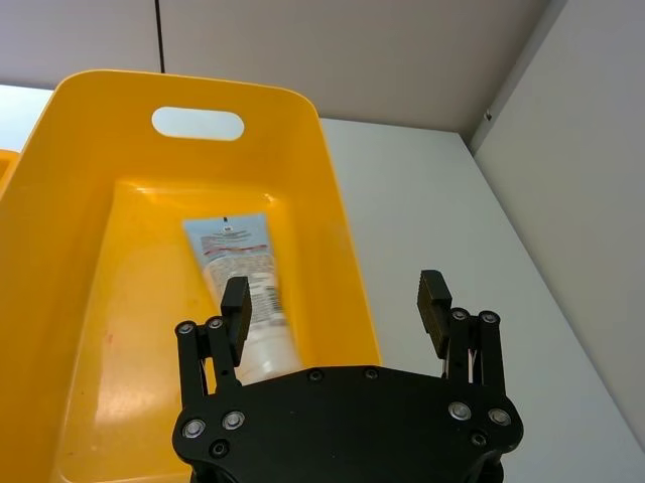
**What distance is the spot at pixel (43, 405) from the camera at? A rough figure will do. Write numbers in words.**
two hundred thirty-eight millimetres

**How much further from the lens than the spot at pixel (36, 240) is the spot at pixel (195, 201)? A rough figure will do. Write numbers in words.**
one hundred forty-six millimetres

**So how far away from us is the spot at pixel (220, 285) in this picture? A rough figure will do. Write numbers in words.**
three hundred five millimetres

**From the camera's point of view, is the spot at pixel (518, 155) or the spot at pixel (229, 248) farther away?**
the spot at pixel (518, 155)

